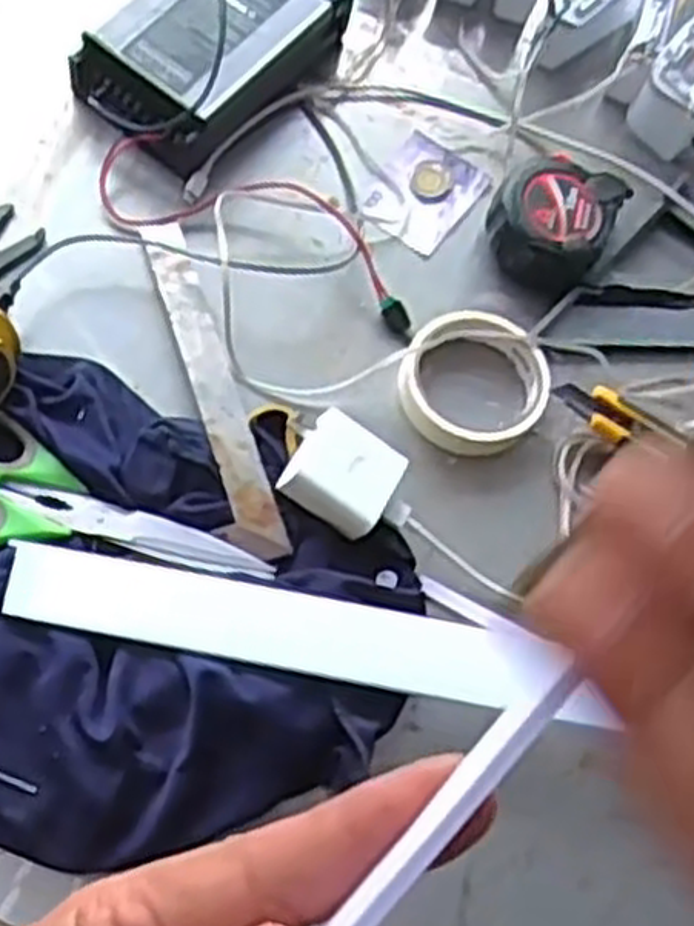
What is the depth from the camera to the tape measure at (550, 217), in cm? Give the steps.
Edges: (578, 164), (519, 286)
Physical span parallel to the image plane ≈ 9.0 cm
Span in the image = √((578 - 519)² + (286 - 164)²) = 136 px
Focal length ≈ 1080 px
Depth = focal length · physical span / span in the image = 1080 · 9.0 / 136 = 71.5 cm
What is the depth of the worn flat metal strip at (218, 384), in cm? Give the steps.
Edges: (161, 248), (265, 558)
Physical span parallel to the image plane ≈ 20.6 cm
Span in the image = √((265 - 161)² + (558 - 248)²) = 327 px
Depth = focal length · physical span / span in the image = 1080 · 20.6 / 327 = 68.0 cm
